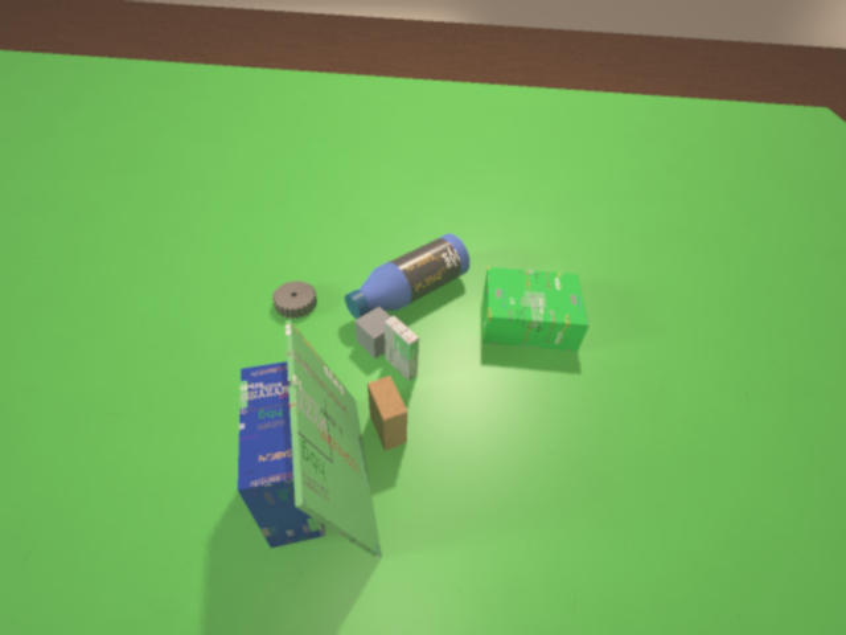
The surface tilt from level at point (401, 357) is 90°.
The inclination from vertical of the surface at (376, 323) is 90°.
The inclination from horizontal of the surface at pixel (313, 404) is 71°.
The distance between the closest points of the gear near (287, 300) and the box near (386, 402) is 15.2 centimetres.
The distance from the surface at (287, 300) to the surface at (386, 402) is 20.1 centimetres.
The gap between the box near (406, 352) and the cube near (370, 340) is 0.7 centimetres.
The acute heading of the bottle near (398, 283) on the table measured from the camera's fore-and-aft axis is 48°.
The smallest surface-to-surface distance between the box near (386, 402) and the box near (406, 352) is 3.6 centimetres.
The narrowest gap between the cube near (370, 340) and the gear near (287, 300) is 6.9 centimetres.
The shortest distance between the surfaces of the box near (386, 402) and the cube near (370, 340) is 6.3 centimetres.
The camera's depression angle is 46°.
